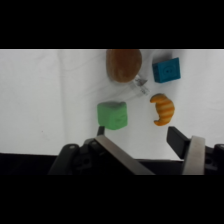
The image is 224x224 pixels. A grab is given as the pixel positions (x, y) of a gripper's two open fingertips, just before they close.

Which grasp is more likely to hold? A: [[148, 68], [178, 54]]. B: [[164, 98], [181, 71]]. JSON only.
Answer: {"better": "A", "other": "slips"}

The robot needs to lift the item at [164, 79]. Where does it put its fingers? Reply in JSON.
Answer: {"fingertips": [[155, 84], [174, 56]]}

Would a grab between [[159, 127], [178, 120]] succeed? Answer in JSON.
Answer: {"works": false, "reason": "slips"}

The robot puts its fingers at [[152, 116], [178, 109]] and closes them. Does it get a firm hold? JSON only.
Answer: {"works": true}

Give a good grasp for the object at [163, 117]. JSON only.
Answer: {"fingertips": [[154, 112], [176, 105]]}

